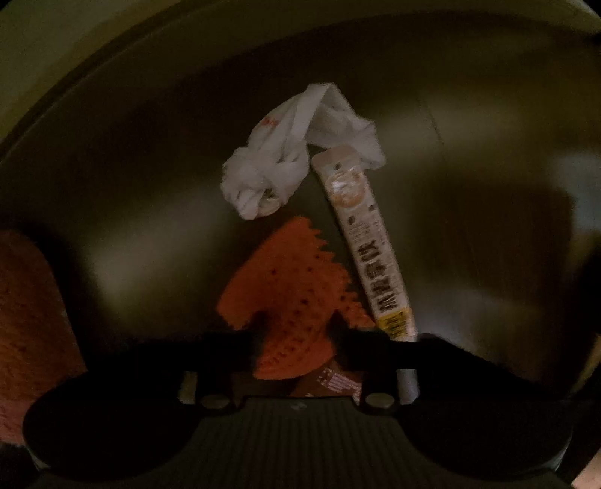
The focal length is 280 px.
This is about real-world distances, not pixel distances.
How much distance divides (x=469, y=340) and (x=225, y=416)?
0.202m

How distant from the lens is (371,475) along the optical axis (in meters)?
0.038

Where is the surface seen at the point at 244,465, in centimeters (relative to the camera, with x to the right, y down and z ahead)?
(-1.0, 3.9, 4.1)

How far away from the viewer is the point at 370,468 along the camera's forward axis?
3.9cm

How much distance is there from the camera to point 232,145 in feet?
0.457

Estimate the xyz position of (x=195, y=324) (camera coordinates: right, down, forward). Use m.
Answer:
(-0.064, 0.041, 0.161)

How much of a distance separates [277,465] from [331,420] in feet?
0.057

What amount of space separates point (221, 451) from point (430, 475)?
40 mm

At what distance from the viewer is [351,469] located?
0.040 metres

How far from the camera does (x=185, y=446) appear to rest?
43 mm

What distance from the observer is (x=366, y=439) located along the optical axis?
1.87 inches

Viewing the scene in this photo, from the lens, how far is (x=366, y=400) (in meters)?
0.062

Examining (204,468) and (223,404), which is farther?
(223,404)

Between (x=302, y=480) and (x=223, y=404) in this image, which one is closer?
(x=302, y=480)

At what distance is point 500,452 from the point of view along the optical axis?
0.035m

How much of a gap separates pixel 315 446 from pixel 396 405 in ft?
0.079

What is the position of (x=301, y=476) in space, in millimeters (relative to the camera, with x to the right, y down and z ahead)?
(1, 39, 39)

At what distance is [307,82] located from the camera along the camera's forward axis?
0.135 m
